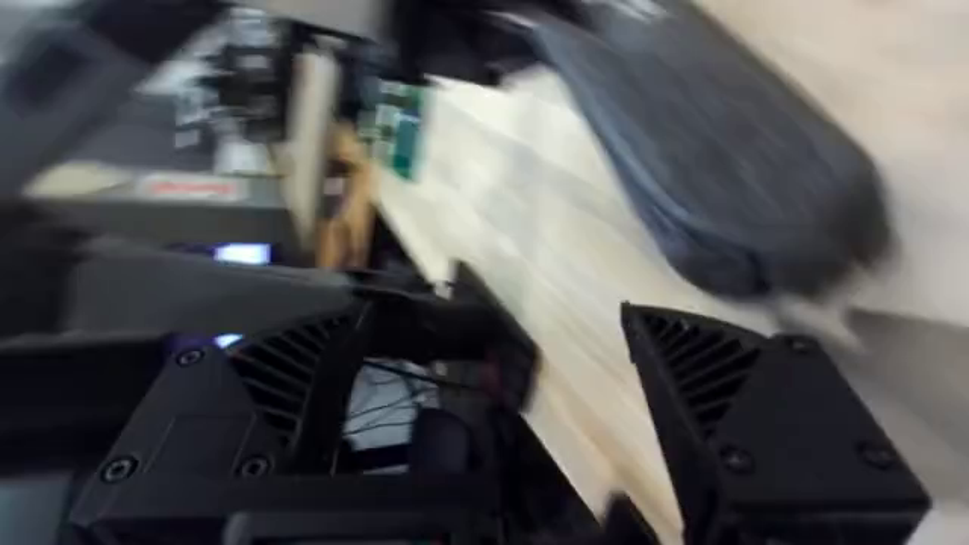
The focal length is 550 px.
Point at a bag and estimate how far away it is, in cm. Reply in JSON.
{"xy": [712, 167], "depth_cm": 22.9}
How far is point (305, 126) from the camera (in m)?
2.832
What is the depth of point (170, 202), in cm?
304.7
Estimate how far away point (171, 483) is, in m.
0.104
